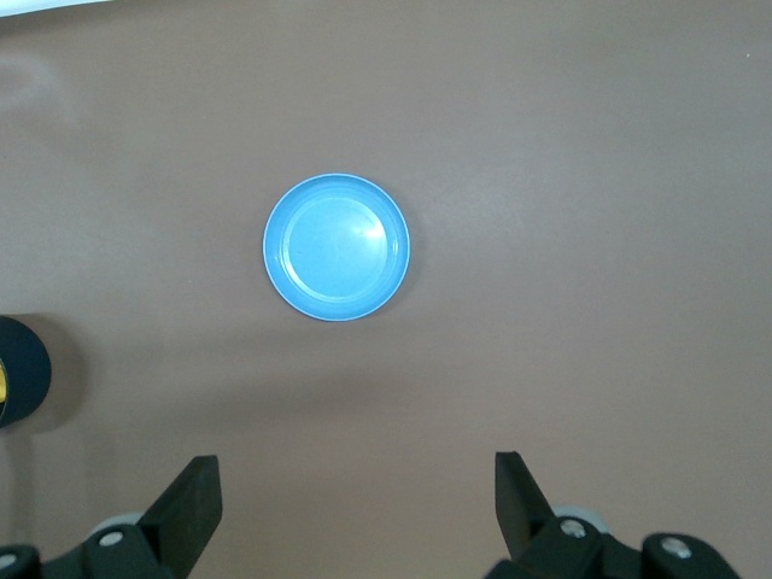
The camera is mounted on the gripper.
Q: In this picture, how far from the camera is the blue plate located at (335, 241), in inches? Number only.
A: 25.2
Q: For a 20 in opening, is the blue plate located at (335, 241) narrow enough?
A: Yes.
